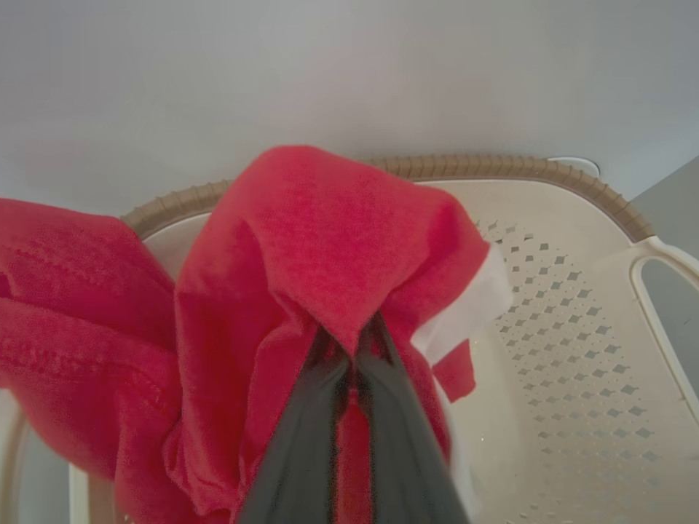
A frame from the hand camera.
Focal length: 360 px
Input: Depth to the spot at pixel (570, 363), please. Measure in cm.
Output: 24.6 cm.
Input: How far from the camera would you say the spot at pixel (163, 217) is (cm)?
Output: Looks like 18.1 cm.
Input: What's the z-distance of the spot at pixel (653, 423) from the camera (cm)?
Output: Roughly 19.2 cm.
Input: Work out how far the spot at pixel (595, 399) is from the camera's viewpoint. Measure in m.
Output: I'd estimate 0.226 m.
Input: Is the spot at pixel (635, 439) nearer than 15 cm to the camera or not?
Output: nope
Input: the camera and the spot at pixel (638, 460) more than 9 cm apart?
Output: yep
